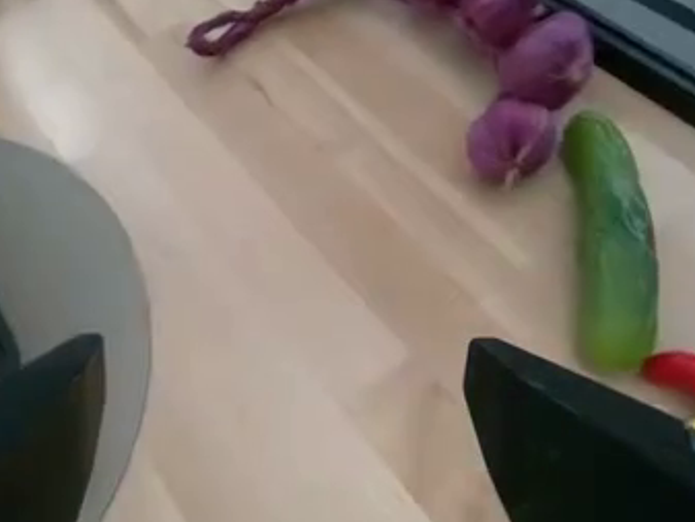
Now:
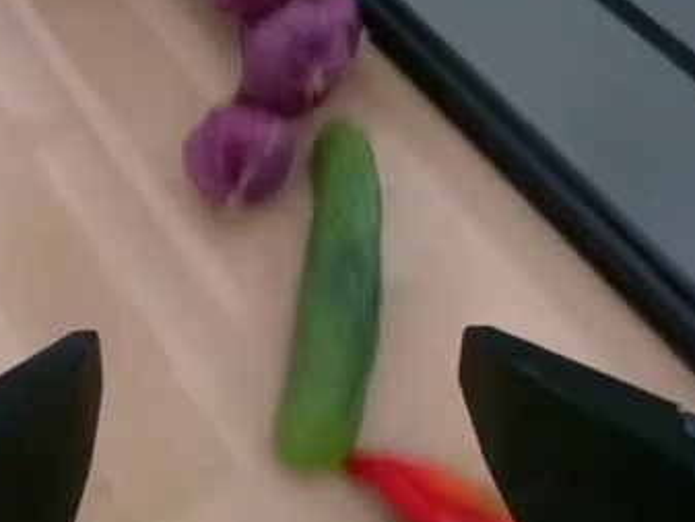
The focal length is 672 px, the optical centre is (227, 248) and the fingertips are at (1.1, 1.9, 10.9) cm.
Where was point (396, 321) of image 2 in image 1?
[667, 255]
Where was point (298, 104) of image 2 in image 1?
[559, 96]
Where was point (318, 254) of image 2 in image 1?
[591, 209]
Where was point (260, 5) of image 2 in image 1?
[515, 29]
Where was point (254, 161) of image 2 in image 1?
[530, 141]
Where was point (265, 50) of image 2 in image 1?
[528, 56]
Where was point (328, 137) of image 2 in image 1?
[576, 126]
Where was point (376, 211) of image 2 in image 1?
[635, 172]
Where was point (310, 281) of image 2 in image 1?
[589, 228]
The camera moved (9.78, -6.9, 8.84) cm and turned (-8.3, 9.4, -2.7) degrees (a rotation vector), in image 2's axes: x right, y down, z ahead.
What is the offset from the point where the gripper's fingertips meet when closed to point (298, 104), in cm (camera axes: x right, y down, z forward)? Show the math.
In image 1: (559, 96)
Lens distortion: small
Without the rotation = (559, 96) rotated by (8.3, -9.4, 2.7) degrees = (450, 16)
Parallax in x = 450 - 298 = 152 px
Pixels from centre = 450 - 227 = 223 px
Depth = (focal length · move right - pixels from centre · move ahead) / parallax = (672 · 9.78 - 223 · 8.84) / 152 = (6572.16 - 1971.32) / 152 = 4600.84 / 152 = 30.3 cm
Right of the camera = (x - centre x) · depth / focal length = (298 - 227) · 30.3 / 672 = 3.2 cm
Down from the camera = (y - centre y) · depth / focal length = (104 - 248) · 30.3 / 672 = -6.5 cm
Offset = (right, down, depth) - fingertips = (3.2, -6.5, 30.3) - (1.1, 1.9, 10.9) = (2.1, -8.4, 19.4) cm
Between the fingers? no
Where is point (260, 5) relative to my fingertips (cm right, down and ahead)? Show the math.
In image 1: (515, 29)
Lens distortion: small
Without the rotation = (515, 29) rotated by (8.3, -9.4, 2.7) degrees = (416, -57)
Parallax in x = 416 - 260 = 156 px
Pixels from centre = 416 - 227 = 189 px
Depth = (focal length · move right - pixels from centre · move ahead) / parallax = (672 · 9.78 - 189 · 8.84) / 156 = (6572.16 - 1670.76) / 156 = 4901.4 / 156 = 31.4 cm
Right of the camera = (x - centre x) · depth / focal length = (260 - 227) · 31.4 / 672 = 1.5 cm
Down from the camera = (y - centre y) · depth / focal length = (5 - 248) · 31.4 / 672 = -11.4 cm
Offset = (right, down, depth) - fingertips = (1.5, -11.4, 31.4) - (1.1, 1.9, 10.9) = (0.4, -13.3, 20.5) cm
Between the fingers? no
